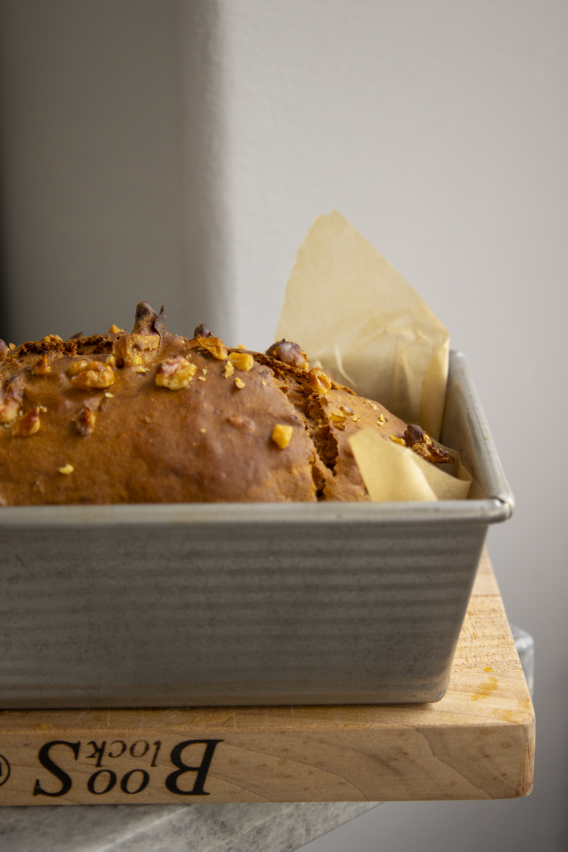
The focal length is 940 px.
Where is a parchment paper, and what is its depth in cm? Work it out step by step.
Pixel: (365, 323)
Endpoints: (304, 241), (440, 427)
Size in pixels = sqrt((440 - 304)^2 + (427 - 241)^2) = 230 px
True size ≈ 9.4 cm
Depth = focal length * true size / size in pixels = 940 * 9.4 / 230 = 38.4 cm
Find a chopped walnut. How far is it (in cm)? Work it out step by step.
Pixel: (425, 445)
Endpoints: (406, 430), (452, 464)
Size in pixels = sqrt((452 - 406)^2 + (464 - 430)^2) = 57 px
True size ≈ 2.0 cm
Depth = focal length * true size / size in pixels = 940 * 2.0 / 57 = 33.0 cm
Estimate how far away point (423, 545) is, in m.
0.25
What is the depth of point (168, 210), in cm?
49.9
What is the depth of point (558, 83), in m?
0.47
